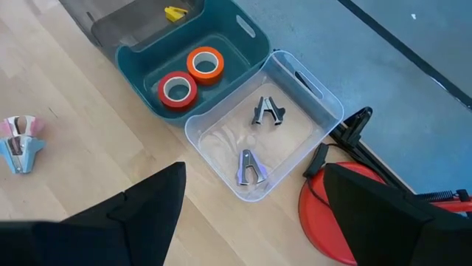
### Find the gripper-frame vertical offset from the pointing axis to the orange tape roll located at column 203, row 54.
3.7cm up

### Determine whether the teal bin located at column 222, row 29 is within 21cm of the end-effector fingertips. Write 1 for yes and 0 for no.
0

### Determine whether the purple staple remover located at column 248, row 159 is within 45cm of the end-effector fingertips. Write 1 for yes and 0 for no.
1

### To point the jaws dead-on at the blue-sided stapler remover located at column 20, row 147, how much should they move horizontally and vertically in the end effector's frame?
32.2cm to the left; 8.6cm down

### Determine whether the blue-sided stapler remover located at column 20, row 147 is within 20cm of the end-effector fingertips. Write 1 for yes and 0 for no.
0

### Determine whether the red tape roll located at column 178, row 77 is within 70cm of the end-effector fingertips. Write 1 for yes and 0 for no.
1

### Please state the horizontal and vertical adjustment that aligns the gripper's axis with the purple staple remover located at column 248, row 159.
1.0cm to the right; 11.6cm down

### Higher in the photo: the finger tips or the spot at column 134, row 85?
the spot at column 134, row 85

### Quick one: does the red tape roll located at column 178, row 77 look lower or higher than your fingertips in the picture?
higher

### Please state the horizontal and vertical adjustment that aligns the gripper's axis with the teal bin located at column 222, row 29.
3.3cm to the left; 7.8cm up

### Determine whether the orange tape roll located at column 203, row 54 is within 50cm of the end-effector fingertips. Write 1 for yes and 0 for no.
1

